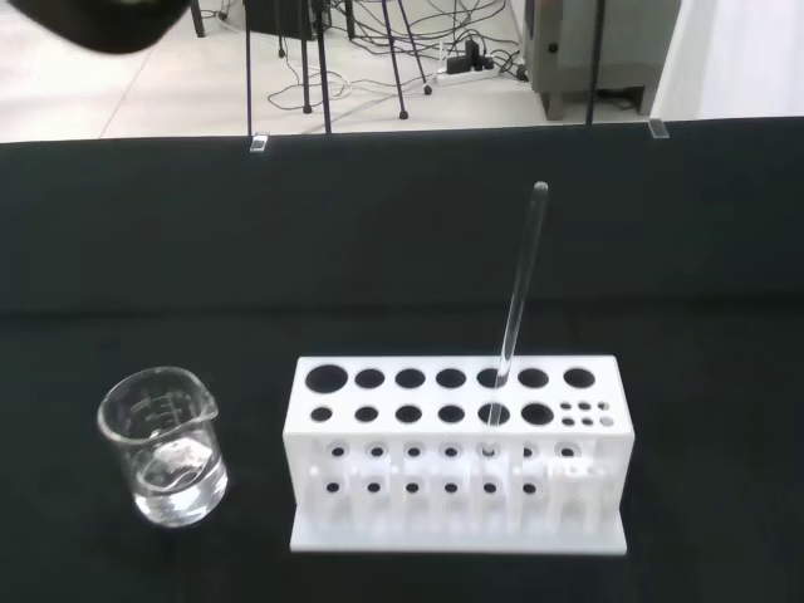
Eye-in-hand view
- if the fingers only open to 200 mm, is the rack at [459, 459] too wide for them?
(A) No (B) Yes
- (A)
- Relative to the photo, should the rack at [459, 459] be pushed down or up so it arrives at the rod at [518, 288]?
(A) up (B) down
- (A)
